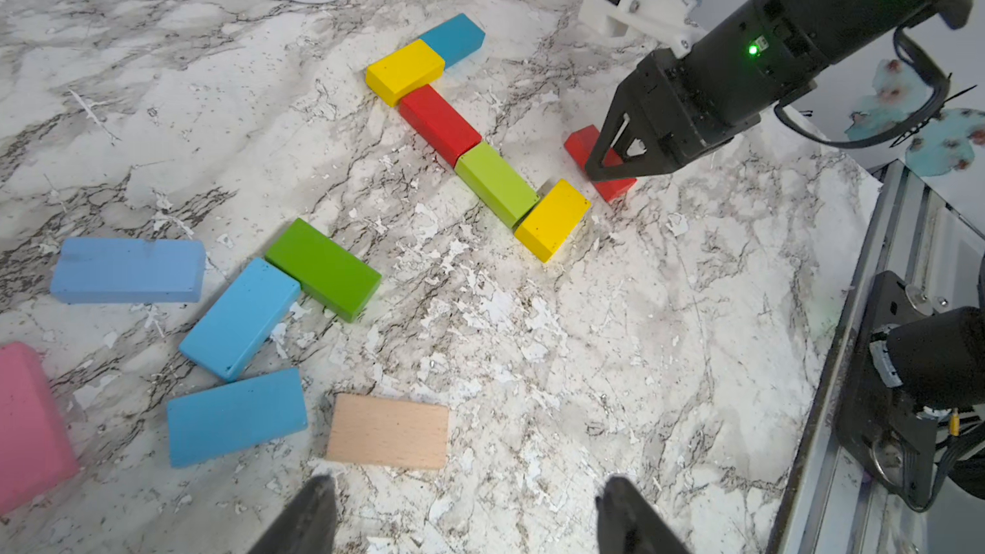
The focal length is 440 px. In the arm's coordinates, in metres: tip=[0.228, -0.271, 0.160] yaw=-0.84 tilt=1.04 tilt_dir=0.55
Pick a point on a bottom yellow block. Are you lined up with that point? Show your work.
Bottom yellow block: at (560, 211)
Spot straight below the gripper: (379, 512)
Gap right in the picture ≈ 0.111 m
Gap up in the picture ≈ 0.181 m
Picture right, in the arm's axes = (cos(yaw), sin(yaw)) = (cos(-0.84), sin(-0.84)) = (0.667, -0.745)
Picture up, in the arm's axes = (-sin(yaw), cos(yaw)) = (0.745, 0.667)
Move = gap right * picture right + gap up * picture up = 0.111 * (0.667, -0.745) + 0.181 * (0.745, 0.667) = (0.209, 0.038) m
Target = tip + move = (0.228, -0.271) + (0.209, 0.038) = (0.437, -0.233) m
Length of the move = sqrt(0.209^2 + 0.038^2) = 0.212 m
Lined up (within 0.02 m)? 0.212 >= 0.02, so no
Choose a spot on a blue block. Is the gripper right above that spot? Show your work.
Blue block: at (107, 269)
Spot straight below the gripper: (379, 512)
Gap right in the picture ≈ -0.147 m
Gap up in the picture ≈ 0.097 m
Picture right, in the arm's axes = (cos(yaw), sin(yaw)) = (cos(-0.84), sin(-0.84)) = (0.667, -0.745)
Picture up, in the arm's axes = (-sin(yaw), cos(yaw)) = (0.745, 0.667)
Move = gap right * picture right + gap up * picture up = -0.147 * (0.667, -0.745) + 0.097 * (0.745, 0.667) = (-0.026, 0.174) m
Target = tip + move = (0.228, -0.271) + (-0.026, 0.174) = (0.202, -0.097) m
Length of the move = sqrt((-0.026)^2 + 0.174^2) = 0.176 m
Lined up (within 0.02 m)? 0.176 >= 0.02, so no
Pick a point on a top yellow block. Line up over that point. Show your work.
Top yellow block: at (413, 65)
Spot straight below the gripper: (379, 512)
Gap right in the picture ≈ -0.005 m (measured parallel to the ground, though from here the point appears right of the landing spot)
Gap up in the picture ≈ 0.285 m
Picture right, in the arm's axes = (cos(yaw), sin(yaw)) = (cos(-0.84), sin(-0.84)) = (0.667, -0.745)
Picture up, in the arm's axes = (-sin(yaw), cos(yaw)) = (0.745, 0.667)
Move = gap right * picture right + gap up * picture up = -0.005 * (0.667, -0.745) + 0.285 * (0.745, 0.667) = (0.209, 0.194) m
Target = tip + move = (0.228, -0.271) + (0.209, 0.194) = (0.437, -0.077) m
Length of the move = sqrt(0.209^2 + 0.194^2) = 0.285 m
Already lined up (within 0.02 m)? 0.285 >= 0.02, so no
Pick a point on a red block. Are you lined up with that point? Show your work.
Red block: at (448, 132)
Spot straight below the gripper: (379, 512)
Gap right in the picture ≈ 0.024 m
Gap up in the picture ≈ 0.228 m
Picture right, in the arm's axes = (cos(yaw), sin(yaw)) = (cos(-0.84), sin(-0.84)) = (0.667, -0.745)
Picture up, in the arm's axes = (-sin(yaw), cos(yaw)) = (0.745, 0.667)
Move = gap right * picture right + gap up * picture up = 0.024 * (0.667, -0.745) + 0.228 * (0.745, 0.667) = (0.186, 0.134) m
Target = tip + move = (0.228, -0.271) + (0.186, 0.134) = (0.414, -0.137) m
Length of the move = sqrt(0.186^2 + 0.134^2) = 0.229 m
Lined up (within 0.02 m)? 0.229 >= 0.02, so no
